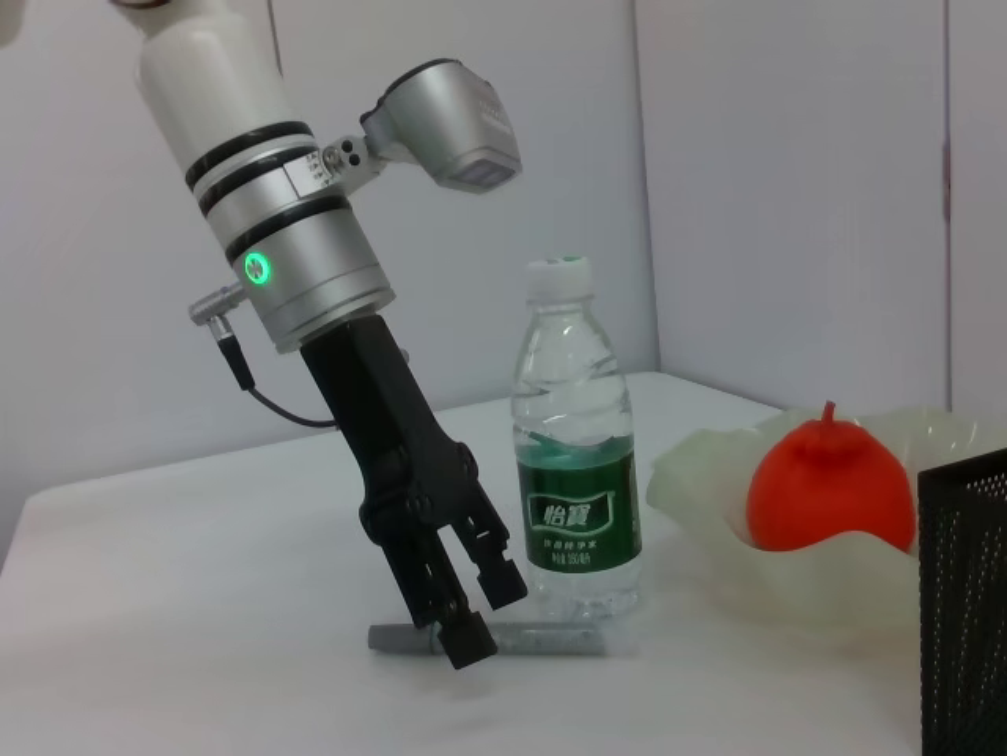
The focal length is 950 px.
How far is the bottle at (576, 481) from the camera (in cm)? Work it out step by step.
True size ≈ 17.8 cm
Edge pixels: (559, 259), (588, 619)
Apparent size = √((588 - 559)² + (619 - 259)²) = 361 px
Depth = focal length · true size / apparent size = 950 · 17.8 / 361 = 46.8 cm
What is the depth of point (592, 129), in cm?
93.5
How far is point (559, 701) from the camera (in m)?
0.411
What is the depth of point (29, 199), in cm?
77.3
